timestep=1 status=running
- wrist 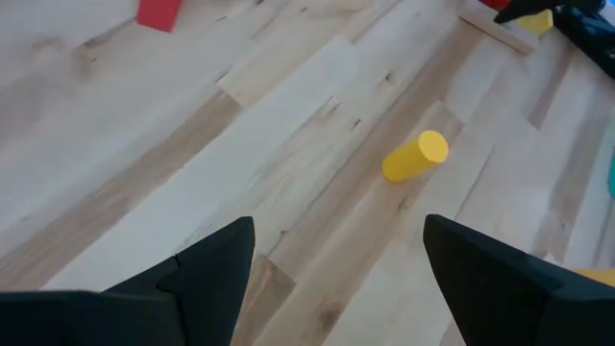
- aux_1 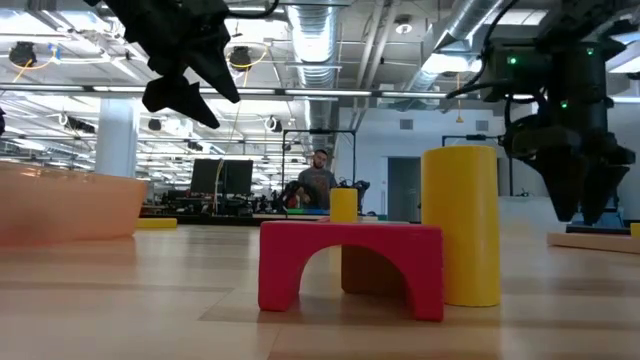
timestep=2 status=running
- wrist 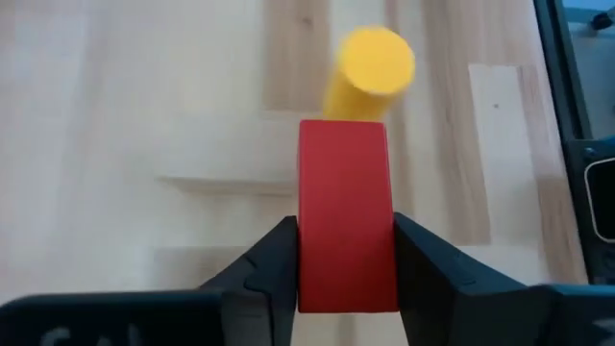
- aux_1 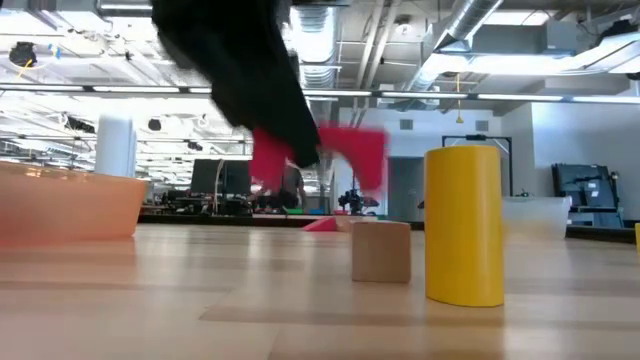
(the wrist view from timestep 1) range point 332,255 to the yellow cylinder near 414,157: 0.108 m
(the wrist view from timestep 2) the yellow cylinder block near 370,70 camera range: 0.117 m
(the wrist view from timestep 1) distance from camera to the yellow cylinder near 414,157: 0.261 m
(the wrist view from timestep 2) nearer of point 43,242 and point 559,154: point 43,242
